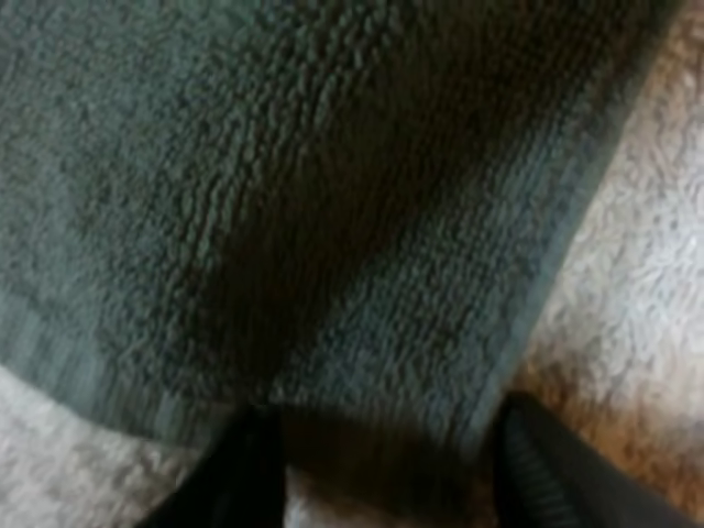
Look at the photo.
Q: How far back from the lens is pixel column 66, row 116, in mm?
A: 110 mm.
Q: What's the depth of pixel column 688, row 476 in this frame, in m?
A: 0.109 m.
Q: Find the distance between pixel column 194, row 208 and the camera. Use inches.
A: 4.1 in.
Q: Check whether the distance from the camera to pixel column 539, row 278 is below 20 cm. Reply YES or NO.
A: YES.
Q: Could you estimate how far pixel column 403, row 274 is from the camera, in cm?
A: 10.9 cm.
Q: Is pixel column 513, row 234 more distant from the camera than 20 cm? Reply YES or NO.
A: NO.
